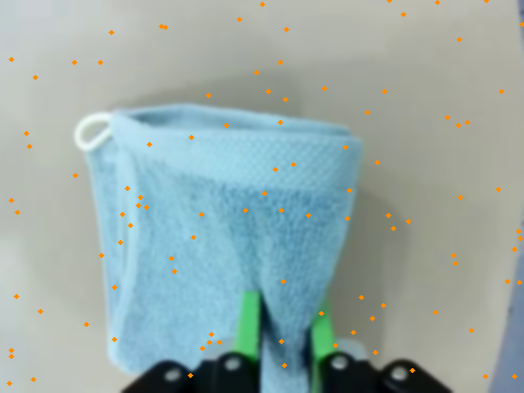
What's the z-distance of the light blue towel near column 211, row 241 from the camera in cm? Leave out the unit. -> 17.8
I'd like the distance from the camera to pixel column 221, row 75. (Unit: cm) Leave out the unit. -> 20.5
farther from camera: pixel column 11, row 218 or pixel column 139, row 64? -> pixel column 11, row 218
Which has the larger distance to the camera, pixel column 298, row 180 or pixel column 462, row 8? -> pixel column 462, row 8
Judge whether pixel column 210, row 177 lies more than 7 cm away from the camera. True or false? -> true
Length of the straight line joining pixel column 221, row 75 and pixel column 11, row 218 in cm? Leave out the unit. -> 23.1
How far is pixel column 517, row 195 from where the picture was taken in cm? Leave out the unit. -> 16.6
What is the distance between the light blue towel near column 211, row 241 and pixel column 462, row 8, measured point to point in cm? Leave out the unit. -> 17.6
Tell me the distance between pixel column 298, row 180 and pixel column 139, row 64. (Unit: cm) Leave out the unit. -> 14.7
